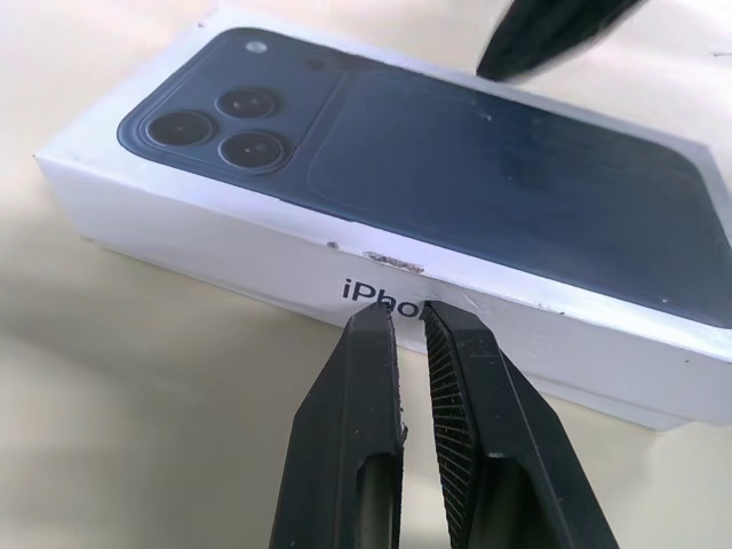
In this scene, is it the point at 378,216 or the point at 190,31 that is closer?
the point at 378,216

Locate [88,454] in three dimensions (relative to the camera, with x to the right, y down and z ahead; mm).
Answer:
(-61, 39, 98)

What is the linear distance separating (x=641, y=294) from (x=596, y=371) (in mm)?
21

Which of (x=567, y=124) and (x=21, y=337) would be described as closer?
(x=21, y=337)

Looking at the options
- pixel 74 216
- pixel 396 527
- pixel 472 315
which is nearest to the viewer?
pixel 396 527

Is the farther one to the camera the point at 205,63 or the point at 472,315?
the point at 205,63

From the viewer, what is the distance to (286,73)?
13.3cm

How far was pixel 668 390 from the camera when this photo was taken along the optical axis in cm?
10.5

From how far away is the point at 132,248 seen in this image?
12.0 centimetres

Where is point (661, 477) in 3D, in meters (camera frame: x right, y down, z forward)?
(0.079, 0.054, 0.119)

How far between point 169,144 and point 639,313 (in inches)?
4.45

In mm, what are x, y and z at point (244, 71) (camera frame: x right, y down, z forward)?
(-36, -60, 131)

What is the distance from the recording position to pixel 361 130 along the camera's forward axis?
122mm

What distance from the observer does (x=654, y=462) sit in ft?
0.398

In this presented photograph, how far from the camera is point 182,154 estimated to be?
10.6 cm

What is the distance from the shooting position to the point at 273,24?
150 mm

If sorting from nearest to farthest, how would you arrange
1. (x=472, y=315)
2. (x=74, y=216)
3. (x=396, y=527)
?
(x=396, y=527) → (x=472, y=315) → (x=74, y=216)

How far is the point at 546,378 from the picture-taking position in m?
0.113

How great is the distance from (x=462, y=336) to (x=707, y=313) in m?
0.063

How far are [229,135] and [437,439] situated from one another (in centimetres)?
8.6

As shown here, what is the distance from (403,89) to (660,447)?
0.128 m

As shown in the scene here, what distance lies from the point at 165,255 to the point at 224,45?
0.228 ft

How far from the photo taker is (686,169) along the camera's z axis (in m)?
0.139
